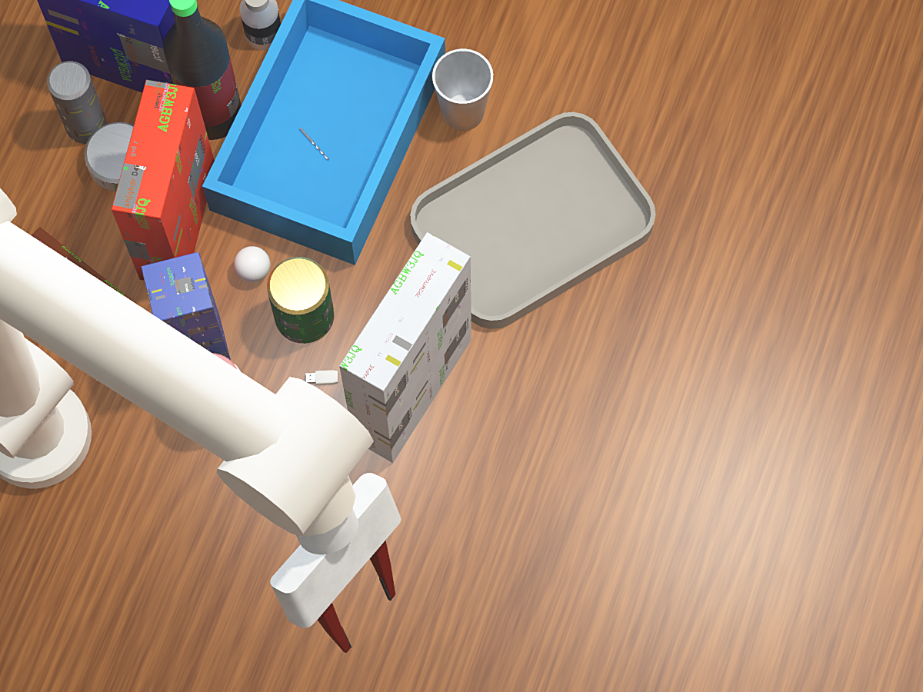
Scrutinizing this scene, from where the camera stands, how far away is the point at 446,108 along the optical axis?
2.659m

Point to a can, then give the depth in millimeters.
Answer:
(301, 300), 2525 millimeters

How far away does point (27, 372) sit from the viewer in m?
2.290

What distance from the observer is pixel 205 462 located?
8.440 feet

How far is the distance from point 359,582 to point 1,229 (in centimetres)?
82.4

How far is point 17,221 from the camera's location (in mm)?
2681

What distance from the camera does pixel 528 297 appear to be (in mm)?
2639

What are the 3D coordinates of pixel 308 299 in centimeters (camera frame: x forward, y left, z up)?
(252.5, 18.1, 5.5)

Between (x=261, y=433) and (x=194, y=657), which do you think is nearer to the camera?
(x=261, y=433)

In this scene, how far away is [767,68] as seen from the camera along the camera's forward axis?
2.746 metres

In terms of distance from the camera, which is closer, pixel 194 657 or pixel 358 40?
pixel 194 657

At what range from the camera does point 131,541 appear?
99.99 inches

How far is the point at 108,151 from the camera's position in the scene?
267.4cm

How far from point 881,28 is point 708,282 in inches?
16.84

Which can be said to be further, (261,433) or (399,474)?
(399,474)

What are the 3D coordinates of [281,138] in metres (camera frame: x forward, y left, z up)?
(2.714, 0.230, 0.266)

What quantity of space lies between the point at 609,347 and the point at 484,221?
0.228 meters

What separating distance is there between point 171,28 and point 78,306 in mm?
750

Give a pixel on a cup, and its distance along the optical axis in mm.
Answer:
(462, 87), 2717 mm
